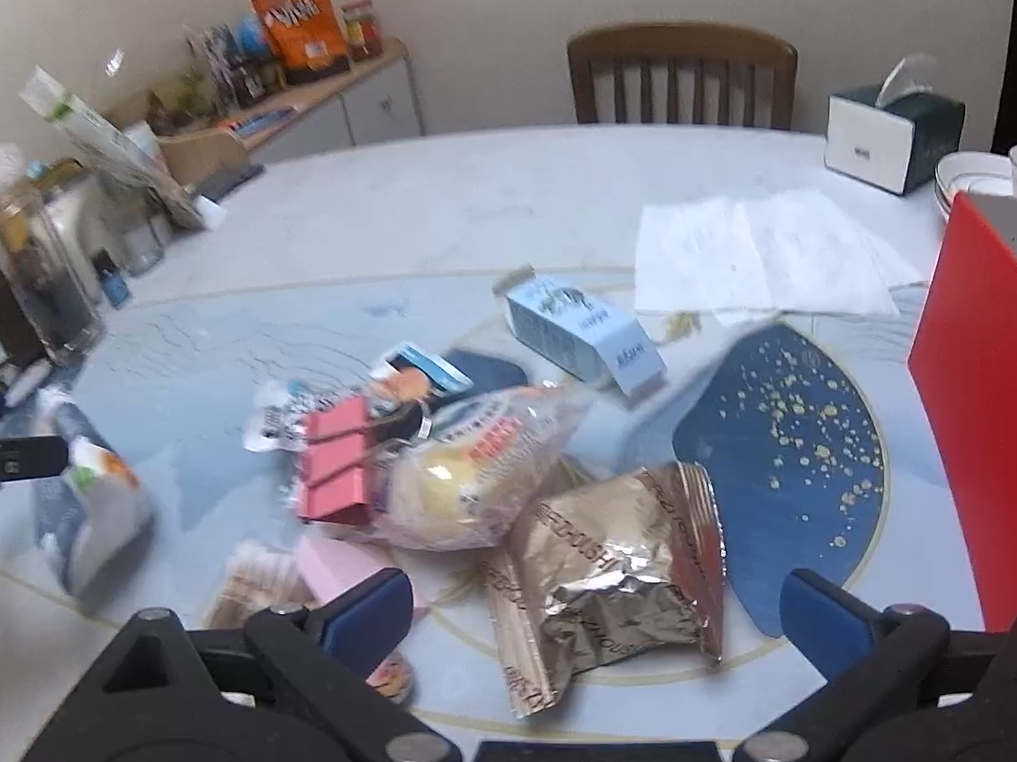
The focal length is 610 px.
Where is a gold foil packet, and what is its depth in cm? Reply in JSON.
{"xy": [605, 573], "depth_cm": 19.1}
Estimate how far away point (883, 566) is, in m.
0.23
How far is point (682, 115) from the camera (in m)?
1.13
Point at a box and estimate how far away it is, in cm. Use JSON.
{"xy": [895, 146], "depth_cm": 43.3}
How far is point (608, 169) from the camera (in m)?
0.51
